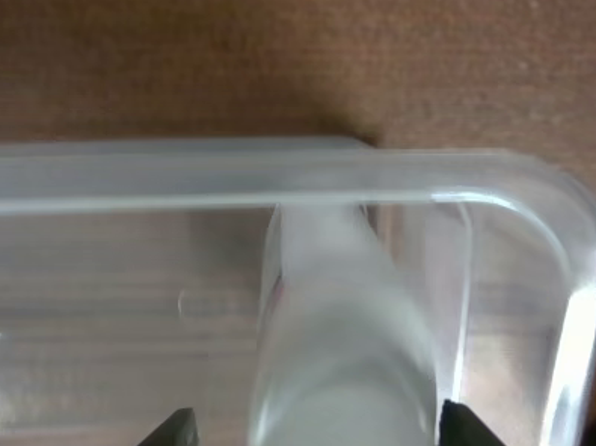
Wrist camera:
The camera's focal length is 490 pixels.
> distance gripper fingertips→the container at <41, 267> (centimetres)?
approximately 12.3 centimetres
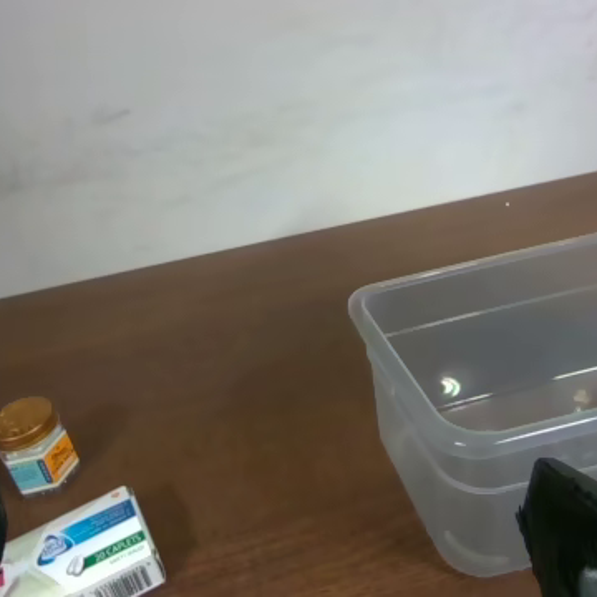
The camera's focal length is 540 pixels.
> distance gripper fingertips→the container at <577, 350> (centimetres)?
approximately 32.0 centimetres
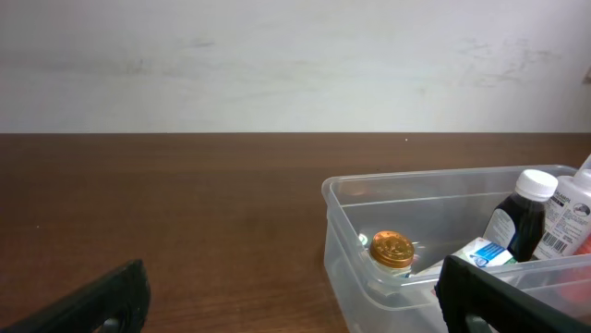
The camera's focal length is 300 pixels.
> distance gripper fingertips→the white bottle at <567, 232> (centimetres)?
approximately 36.7 centimetres
